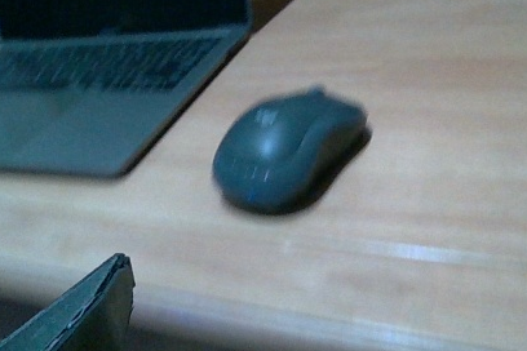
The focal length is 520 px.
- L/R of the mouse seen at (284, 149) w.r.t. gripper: left
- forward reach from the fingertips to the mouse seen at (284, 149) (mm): 145
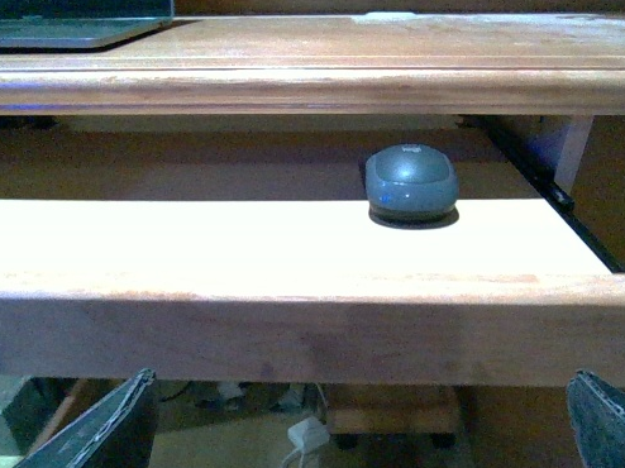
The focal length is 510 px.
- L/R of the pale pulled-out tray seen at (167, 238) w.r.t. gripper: left
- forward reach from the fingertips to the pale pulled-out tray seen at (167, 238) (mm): 187
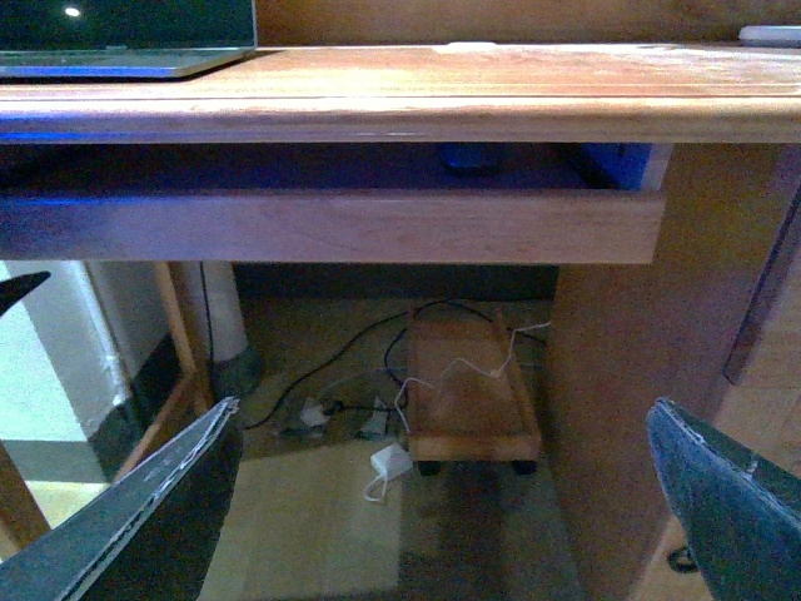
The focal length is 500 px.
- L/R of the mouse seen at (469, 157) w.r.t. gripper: right
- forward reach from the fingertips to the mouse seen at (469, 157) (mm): 263
